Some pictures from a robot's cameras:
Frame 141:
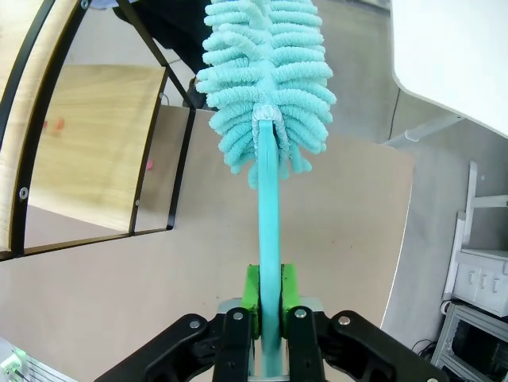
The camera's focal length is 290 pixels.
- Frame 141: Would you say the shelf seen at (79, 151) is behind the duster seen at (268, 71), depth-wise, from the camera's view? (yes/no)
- Yes.
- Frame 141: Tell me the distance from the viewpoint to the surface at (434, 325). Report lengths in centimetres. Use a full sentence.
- The surface at (434, 325) is at a depth of 113.3 centimetres.
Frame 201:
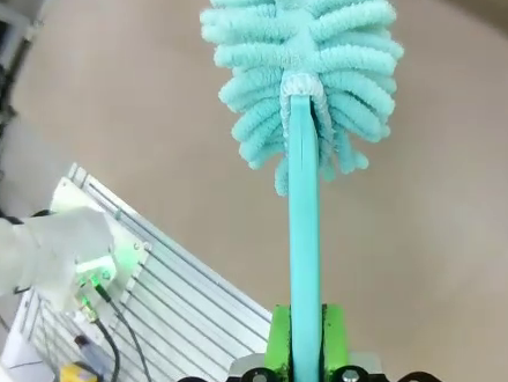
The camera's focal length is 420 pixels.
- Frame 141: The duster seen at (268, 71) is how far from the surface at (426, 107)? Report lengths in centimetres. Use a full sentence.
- The estimated distance from the duster seen at (268, 71) to the surface at (426, 107) is 140.3 centimetres.
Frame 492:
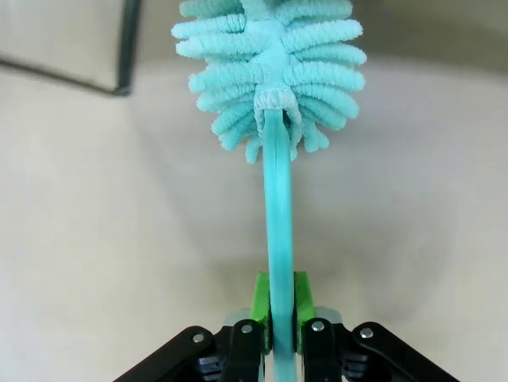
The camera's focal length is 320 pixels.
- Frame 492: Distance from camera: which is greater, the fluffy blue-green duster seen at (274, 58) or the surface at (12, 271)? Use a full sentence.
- For the fluffy blue-green duster seen at (274, 58) versus the surface at (12, 271), the deeper object is the surface at (12, 271).
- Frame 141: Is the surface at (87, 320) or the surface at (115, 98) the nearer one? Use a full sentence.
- Of the two, the surface at (87, 320) and the surface at (115, 98), the one nearest the camera is the surface at (115, 98).
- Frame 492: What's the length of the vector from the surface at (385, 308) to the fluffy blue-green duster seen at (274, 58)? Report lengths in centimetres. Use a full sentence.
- In the real scene, the surface at (385, 308) and the fluffy blue-green duster seen at (274, 58) are separated by 15.7 centimetres, point to point.
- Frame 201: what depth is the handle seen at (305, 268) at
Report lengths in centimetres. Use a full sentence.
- The z-distance from the camera to the handle seen at (305, 268) is 12.4 centimetres.
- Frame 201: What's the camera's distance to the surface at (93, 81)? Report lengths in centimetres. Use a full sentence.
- The distance between the lens and the surface at (93, 81) is 63.0 centimetres.
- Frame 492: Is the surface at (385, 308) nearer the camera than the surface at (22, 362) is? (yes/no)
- Yes.
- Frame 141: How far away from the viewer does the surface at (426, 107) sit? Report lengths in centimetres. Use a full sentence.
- The range from the camera to the surface at (426, 107) is 117.0 centimetres.
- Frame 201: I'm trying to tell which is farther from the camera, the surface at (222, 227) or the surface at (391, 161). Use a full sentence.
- Of the two, the surface at (222, 227) and the surface at (391, 161), the farther is the surface at (222, 227).
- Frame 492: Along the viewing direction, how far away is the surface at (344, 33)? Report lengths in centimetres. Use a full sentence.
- The z-distance from the camera to the surface at (344, 33) is 11.1 centimetres.
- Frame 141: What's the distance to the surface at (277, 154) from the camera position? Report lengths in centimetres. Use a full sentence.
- Along the camera's viewing axis, the surface at (277, 154) is 12.8 centimetres out.
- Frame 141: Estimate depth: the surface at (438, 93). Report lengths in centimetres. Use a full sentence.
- The distance from the camera to the surface at (438, 93) is 40.4 centimetres.
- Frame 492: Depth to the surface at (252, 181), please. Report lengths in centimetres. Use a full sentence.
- In camera coordinates, the surface at (252, 181) has a depth of 19.2 centimetres.
